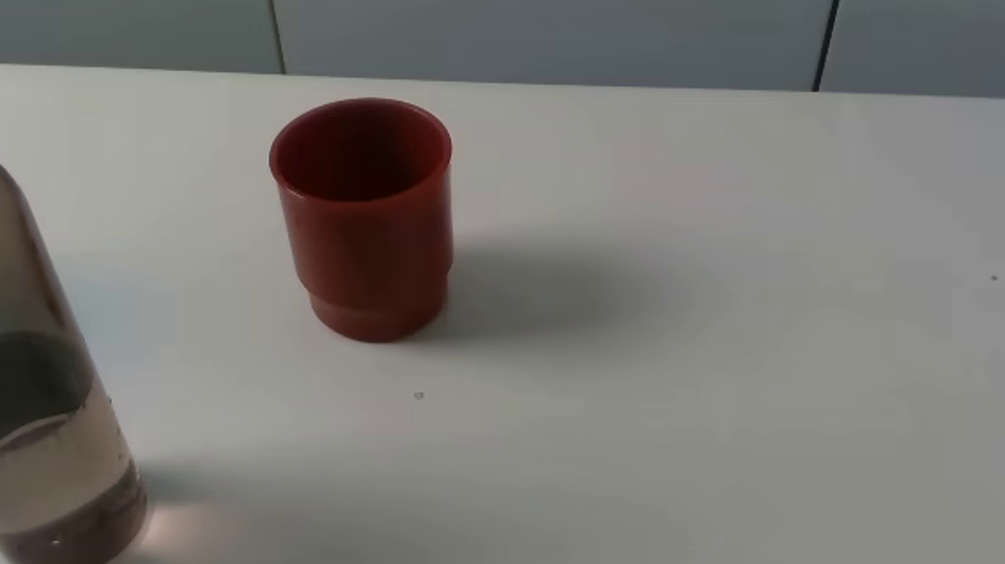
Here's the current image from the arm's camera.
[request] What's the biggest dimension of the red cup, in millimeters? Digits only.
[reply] 113
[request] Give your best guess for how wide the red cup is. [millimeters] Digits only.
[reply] 75
